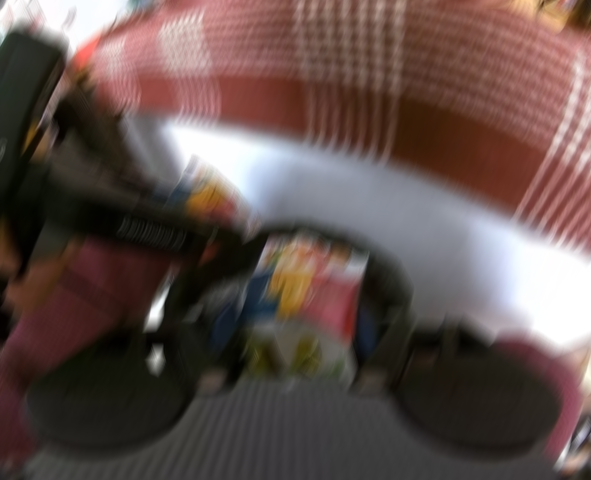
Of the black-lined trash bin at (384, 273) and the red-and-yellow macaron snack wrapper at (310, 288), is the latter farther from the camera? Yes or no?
no
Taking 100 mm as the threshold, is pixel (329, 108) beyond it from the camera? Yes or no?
yes
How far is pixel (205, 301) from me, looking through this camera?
347 mm
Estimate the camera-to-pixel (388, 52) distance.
152 mm
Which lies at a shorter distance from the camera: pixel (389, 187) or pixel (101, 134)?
pixel (389, 187)
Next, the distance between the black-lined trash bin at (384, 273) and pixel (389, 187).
103 mm
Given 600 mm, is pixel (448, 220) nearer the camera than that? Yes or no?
yes
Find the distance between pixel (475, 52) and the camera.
114 mm
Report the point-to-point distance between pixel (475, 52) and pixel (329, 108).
137 mm
